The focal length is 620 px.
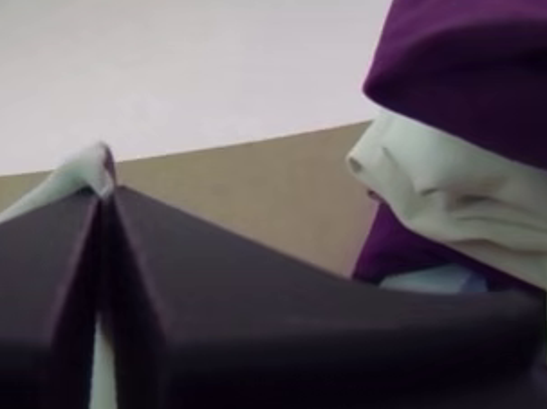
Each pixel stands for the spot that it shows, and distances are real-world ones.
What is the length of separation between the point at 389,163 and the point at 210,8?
22.3cm

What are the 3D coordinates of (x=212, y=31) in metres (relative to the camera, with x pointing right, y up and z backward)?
(-0.041, 0.120, -0.417)

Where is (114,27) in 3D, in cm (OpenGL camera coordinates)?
(-11.0, 12.3, -41.0)

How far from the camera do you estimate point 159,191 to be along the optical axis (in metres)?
0.373

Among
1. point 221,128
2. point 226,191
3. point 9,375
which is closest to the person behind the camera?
point 9,375

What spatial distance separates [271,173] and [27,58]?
20.9 centimetres

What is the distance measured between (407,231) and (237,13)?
215mm

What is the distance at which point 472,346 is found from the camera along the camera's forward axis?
1.81 inches

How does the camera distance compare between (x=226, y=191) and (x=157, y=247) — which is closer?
(x=157, y=247)

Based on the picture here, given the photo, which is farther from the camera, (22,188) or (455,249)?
(22,188)

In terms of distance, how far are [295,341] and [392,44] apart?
0.147 m

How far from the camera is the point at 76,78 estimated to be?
43.8cm

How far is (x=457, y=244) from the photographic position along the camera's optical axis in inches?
9.62

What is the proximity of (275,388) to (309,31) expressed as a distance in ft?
1.298

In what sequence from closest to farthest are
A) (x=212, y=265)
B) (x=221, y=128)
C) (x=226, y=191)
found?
1. (x=212, y=265)
2. (x=226, y=191)
3. (x=221, y=128)

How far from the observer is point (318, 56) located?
429 millimetres

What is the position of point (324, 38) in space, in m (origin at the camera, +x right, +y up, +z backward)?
(0.037, 0.112, -0.419)

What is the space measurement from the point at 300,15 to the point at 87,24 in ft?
0.492

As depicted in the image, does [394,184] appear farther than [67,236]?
Yes

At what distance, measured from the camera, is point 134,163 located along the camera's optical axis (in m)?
0.397

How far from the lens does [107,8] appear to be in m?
0.400

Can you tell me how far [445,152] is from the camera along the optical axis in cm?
20.7

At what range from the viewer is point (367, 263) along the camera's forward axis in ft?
0.919
